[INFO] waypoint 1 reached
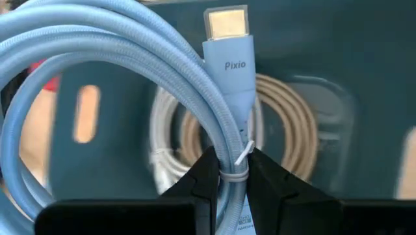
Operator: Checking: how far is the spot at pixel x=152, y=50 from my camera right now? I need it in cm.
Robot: 7.6
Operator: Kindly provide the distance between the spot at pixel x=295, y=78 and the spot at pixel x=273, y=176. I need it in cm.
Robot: 17.4
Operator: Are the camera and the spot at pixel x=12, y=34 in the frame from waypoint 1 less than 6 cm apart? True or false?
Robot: false
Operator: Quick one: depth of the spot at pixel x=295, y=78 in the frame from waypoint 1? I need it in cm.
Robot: 21.8
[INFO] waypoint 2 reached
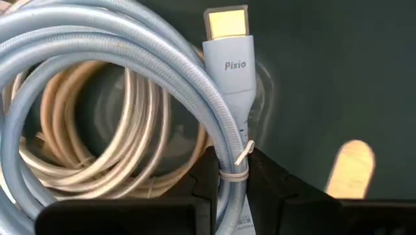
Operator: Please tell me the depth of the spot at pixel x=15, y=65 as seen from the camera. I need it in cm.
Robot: 8.1
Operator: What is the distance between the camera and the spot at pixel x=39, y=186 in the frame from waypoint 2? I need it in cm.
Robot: 11.6
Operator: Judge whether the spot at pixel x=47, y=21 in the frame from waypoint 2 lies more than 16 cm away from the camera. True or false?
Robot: false
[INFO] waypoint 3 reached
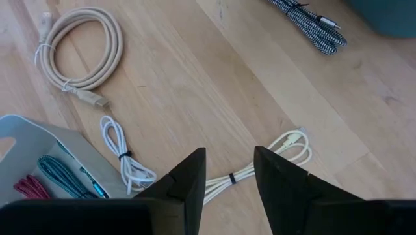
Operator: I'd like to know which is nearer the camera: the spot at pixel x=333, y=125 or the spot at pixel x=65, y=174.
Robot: spot at pixel x=333, y=125
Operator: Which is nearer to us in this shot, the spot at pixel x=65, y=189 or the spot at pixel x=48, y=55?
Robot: spot at pixel x=65, y=189
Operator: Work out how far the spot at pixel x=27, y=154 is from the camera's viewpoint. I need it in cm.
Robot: 27.5
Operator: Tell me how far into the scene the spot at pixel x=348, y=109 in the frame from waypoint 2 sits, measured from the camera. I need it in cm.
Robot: 17.4
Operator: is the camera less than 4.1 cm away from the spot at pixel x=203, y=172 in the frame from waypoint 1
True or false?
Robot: false
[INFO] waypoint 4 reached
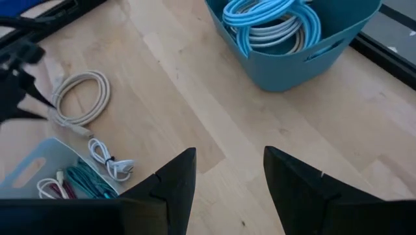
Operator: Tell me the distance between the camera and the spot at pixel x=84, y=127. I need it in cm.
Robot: 41.9
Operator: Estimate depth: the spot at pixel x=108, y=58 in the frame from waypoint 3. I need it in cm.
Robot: 30.1
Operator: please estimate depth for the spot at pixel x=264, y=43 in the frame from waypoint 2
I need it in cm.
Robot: 16.4
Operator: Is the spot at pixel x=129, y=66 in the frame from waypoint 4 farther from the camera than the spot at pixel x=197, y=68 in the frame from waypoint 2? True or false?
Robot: true
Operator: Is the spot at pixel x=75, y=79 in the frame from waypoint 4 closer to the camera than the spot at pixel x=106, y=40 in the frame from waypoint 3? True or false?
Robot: false
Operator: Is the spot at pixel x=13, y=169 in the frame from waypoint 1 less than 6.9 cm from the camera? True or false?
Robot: false
